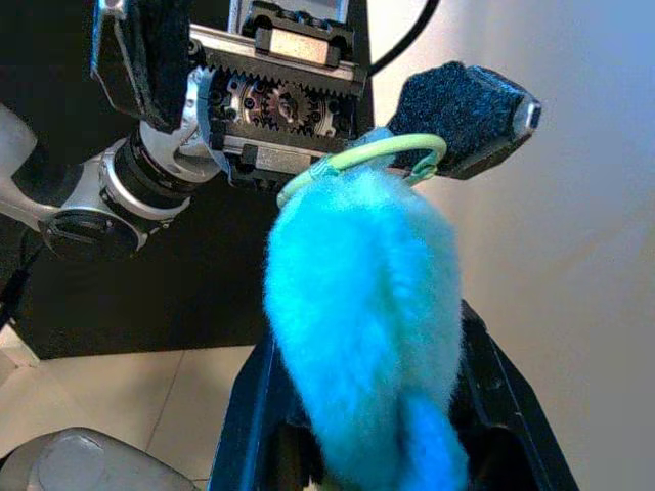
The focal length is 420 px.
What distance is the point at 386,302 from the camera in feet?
0.204

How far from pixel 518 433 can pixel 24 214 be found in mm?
318

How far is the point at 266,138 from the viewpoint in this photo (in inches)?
5.02

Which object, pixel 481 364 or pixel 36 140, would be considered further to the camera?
pixel 36 140

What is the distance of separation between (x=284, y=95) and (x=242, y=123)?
0.61 inches

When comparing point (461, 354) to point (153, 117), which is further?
point (153, 117)

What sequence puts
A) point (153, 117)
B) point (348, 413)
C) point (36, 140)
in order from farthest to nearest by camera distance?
point (36, 140)
point (153, 117)
point (348, 413)

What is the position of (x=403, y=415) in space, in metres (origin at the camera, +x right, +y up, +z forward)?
(0.011, -0.026, 0.061)

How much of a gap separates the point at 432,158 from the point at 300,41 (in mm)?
56

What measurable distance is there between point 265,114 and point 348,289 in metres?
0.082

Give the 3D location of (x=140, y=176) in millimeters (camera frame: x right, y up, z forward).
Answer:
(-119, 41, 262)

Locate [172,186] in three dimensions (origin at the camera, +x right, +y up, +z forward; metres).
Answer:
(-0.100, 0.034, 0.264)

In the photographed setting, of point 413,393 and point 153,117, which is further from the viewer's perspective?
point 153,117

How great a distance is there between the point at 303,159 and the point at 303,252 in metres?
0.071

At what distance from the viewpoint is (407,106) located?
116 millimetres

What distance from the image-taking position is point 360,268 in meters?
0.063

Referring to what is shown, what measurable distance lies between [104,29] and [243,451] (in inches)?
3.17

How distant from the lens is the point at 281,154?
0.130m

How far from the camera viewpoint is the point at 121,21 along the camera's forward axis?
77 mm

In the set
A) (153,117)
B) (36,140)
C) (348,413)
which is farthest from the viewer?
(36,140)

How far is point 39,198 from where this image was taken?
0.271 metres

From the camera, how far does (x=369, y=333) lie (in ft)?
0.201

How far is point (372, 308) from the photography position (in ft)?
0.202
